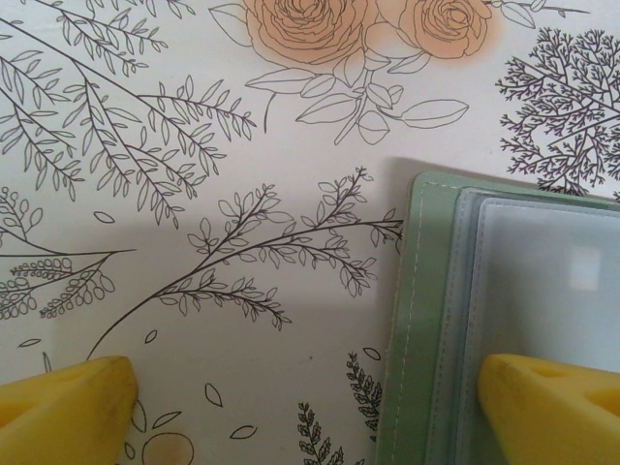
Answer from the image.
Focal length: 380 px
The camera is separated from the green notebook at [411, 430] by 4 inches.
